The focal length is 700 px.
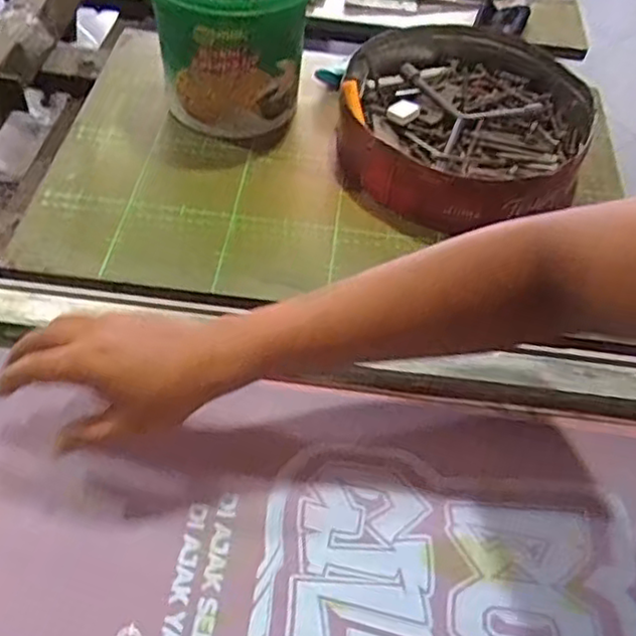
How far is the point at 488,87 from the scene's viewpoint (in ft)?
2.59

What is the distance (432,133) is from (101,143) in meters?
0.35

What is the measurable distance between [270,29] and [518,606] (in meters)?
0.54

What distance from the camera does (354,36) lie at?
3.052ft

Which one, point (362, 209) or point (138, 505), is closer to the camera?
point (138, 505)

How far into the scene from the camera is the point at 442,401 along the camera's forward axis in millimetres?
567

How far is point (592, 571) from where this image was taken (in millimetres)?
492

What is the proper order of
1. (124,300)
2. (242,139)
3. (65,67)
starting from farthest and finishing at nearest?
(65,67) → (242,139) → (124,300)

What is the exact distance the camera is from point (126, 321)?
0.46m

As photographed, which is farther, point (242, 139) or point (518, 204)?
point (242, 139)

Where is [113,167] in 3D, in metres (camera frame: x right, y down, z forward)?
(-0.207, -0.153, 0.715)

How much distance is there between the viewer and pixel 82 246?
0.65 m

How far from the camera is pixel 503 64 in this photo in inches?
31.43

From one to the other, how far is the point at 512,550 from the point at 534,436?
9.7 cm

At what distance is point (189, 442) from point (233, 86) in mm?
375

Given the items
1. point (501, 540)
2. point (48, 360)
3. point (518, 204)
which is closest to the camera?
point (48, 360)

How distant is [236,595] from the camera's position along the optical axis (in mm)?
475

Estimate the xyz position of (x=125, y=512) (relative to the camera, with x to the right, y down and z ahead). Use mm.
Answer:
(-136, 137, 510)

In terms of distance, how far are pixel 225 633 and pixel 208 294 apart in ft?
0.92

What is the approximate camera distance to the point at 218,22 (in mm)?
652

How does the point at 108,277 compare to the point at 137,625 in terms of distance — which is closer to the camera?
the point at 137,625

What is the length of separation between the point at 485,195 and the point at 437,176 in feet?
0.16

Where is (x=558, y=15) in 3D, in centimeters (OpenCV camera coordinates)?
(33.3, -41.9, 94.8)
